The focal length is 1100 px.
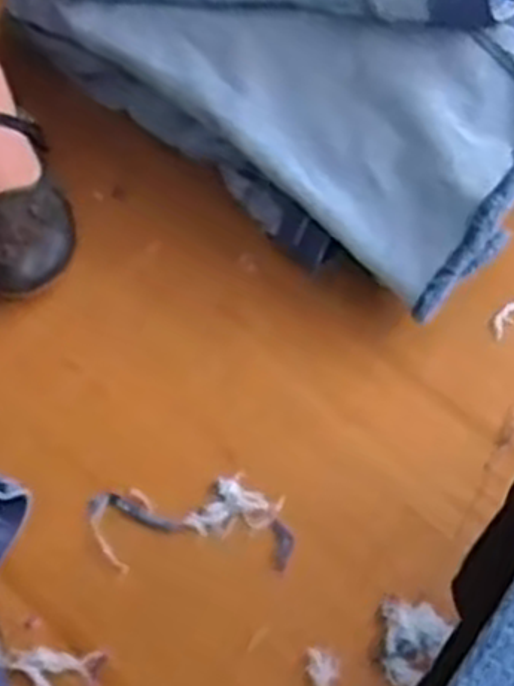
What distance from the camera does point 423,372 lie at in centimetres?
81.2

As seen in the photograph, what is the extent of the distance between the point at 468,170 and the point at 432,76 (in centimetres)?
8.7

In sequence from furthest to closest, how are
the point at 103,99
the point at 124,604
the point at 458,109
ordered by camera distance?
the point at 103,99 > the point at 458,109 > the point at 124,604

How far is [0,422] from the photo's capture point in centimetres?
83.8

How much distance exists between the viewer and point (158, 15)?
2.982 feet

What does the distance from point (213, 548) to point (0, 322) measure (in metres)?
0.27

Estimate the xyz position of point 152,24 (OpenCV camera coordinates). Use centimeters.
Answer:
(-8.1, -24.9, 90.8)

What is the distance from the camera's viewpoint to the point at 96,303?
0.89 meters

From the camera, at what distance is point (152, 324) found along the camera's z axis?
86.7cm

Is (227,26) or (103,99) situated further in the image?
(103,99)

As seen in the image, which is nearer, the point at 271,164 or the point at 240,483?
the point at 240,483

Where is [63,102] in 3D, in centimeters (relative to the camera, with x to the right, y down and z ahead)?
(-17.7, -22.0, 106.3)

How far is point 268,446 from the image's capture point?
2.569ft

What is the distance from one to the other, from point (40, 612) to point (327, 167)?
38.8 cm

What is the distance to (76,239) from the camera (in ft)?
3.04

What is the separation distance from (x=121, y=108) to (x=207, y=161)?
10.9cm

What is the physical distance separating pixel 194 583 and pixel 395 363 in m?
0.22

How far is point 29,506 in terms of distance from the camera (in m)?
0.77

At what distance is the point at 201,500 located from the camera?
76.8 cm

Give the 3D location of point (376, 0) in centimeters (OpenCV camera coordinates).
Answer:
(9.0, -25.4, 84.3)

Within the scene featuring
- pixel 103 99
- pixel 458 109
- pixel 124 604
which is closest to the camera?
pixel 124 604

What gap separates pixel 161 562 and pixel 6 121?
1.345 feet
